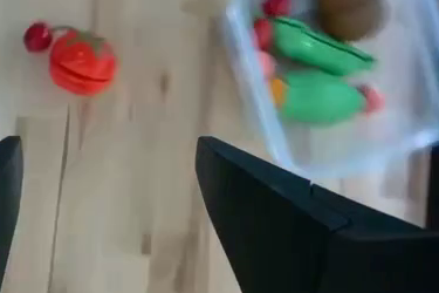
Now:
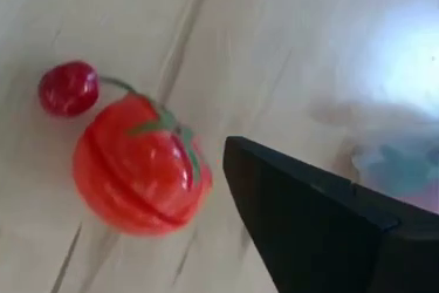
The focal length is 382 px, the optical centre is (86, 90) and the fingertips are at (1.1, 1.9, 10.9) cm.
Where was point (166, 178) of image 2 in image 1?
[92, 62]
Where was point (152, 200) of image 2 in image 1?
[89, 74]
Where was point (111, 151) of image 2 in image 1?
[64, 60]
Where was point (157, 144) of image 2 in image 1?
[82, 49]
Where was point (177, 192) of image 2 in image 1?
[99, 67]
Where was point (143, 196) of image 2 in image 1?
[84, 74]
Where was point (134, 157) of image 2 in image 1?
[74, 59]
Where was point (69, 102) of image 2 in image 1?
[39, 44]
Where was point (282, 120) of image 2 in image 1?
[165, 19]
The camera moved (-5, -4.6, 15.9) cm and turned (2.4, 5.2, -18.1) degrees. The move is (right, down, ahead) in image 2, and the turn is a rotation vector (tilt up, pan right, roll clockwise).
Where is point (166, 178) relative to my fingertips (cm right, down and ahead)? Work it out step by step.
Same point in image 1: (92, 62)
Lens distortion: small
Corrected for the turn = (92, 62) rotated by (-2.4, -5.2, 18.1) degrees = (64, 76)
Parallax in x = 64 - 166 = -102 px
Pixels from centre = 64 - 86 = -22 px
Depth = (focal length * move right - pixels from centre * move ahead) / parallax = (382 * (-5) - (-22) * 15.9) / (-102) = (-1910 - (-349.8)) / (-102) = -1560.2 / (-102) = 15.3 cm
Right of the camera = (x - centre x) * depth / focal length = (166 - 86) * 15.3 / 382 = 3.2 cm
Down from the camera = (y - centre y) * depth / focal length = (178 - 90) * 15.3 / 382 = 3.5 cm
Offset = (right, down, depth) - fingertips = (3.2, 3.5, 15.3) - (1.1, 1.9, 10.9) = (2.1, 1.6, 4.4) cm
Between the fingers? no
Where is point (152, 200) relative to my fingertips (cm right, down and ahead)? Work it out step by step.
Same point in image 1: (89, 74)
Lens distortion: small
Corrected for the turn = (89, 74) rotated by (-2.4, -5.2, 18.1) degrees = (57, 86)
Parallax in y = 86 - 200 = -114 px
Pixels from centre = 86 - 90 = -4 px
Depth = (focal length * move down - pixels from centre * move ahead) / parallax = (382 * (-4.6) - (-4) * 15.9) / (-114) = (-1757.2 - (-63.6)) / (-114) = -1693.6 / (-114) = 14.9 cm
Right of the camera = (x - centre x) * depth / focal length = (152 - 86) * 14.9 / 382 = 2.6 cm
Down from the camera = (y - centre y) * depth / focal length = (200 - 90) * 14.9 / 382 = 4.3 cm
Offset = (right, down, depth) - fingertips = (2.6, 4.3, 14.9) - (1.1, 1.9, 10.9) = (1.5, 2.4, 4.0) cm
Between the fingers? no
